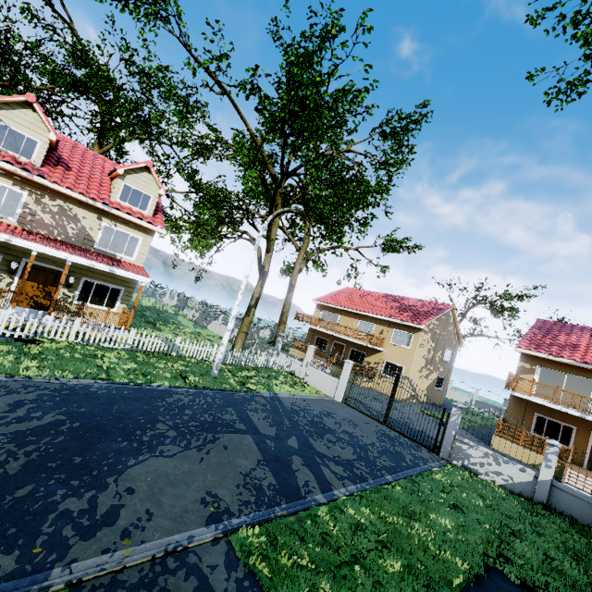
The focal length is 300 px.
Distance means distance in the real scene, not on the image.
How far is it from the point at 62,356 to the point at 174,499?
8.07m

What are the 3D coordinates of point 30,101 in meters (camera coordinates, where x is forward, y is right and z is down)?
(12.75, -11.42, -8.39)

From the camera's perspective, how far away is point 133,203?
16.2 metres

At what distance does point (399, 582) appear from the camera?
523cm

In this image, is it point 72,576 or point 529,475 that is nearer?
point 72,576

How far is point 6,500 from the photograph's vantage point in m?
4.51

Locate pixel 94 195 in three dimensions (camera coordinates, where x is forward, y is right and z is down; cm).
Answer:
(1470, -999, -498)

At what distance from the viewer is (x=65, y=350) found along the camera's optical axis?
36.4 feet

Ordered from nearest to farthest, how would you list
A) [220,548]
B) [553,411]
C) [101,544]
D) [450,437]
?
1. [101,544]
2. [220,548]
3. [450,437]
4. [553,411]

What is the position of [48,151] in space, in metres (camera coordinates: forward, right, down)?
(14.78, -12.36, -7.23)

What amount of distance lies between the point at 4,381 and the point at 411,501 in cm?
1163

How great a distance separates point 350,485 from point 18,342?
12.0 metres

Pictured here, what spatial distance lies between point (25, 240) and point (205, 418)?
1053cm

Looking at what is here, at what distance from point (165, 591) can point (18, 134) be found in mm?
17588

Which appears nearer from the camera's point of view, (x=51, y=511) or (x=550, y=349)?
(x=51, y=511)

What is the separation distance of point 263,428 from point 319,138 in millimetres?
16236

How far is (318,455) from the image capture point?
955 centimetres

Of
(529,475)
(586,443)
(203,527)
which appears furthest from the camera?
(586,443)

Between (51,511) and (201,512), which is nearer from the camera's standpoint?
(51,511)

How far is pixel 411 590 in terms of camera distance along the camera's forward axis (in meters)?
5.12

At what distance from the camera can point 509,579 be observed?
20.7 feet

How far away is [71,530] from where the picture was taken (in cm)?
438

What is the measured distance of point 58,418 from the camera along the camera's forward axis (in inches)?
278
